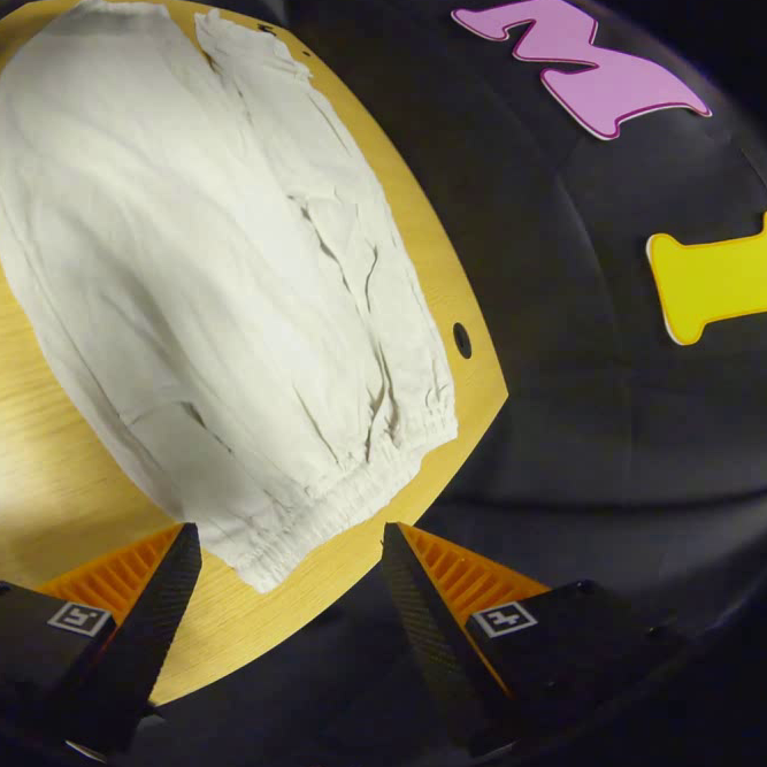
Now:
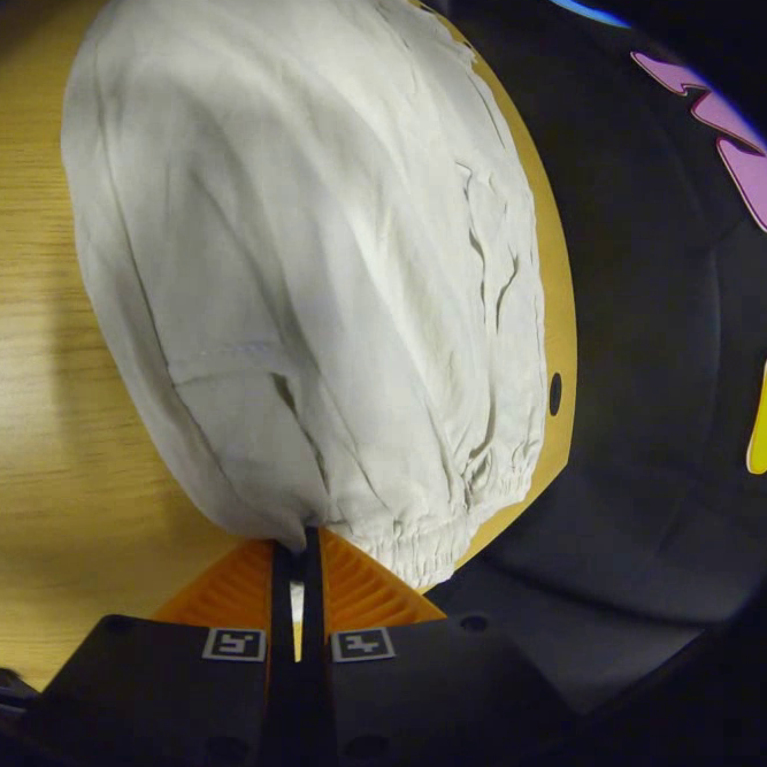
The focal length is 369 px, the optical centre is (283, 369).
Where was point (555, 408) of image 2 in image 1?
[468, 352]
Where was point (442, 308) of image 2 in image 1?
[306, 309]
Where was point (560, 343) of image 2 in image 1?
[452, 297]
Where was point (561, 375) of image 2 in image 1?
[463, 323]
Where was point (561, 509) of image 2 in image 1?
[523, 434]
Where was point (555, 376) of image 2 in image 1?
[456, 326]
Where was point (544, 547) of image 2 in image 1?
[523, 471]
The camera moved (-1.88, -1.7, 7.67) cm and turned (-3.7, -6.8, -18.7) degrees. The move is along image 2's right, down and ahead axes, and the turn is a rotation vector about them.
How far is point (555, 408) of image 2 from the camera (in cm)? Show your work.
In image 1: (468, 352)
Lens distortion: too large to triangulate
Estimated depth: about 34.8 cm
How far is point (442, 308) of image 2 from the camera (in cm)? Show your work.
In image 1: (306, 309)
Lens distortion: too large to triangulate
Estimated depth: about 17.9 cm
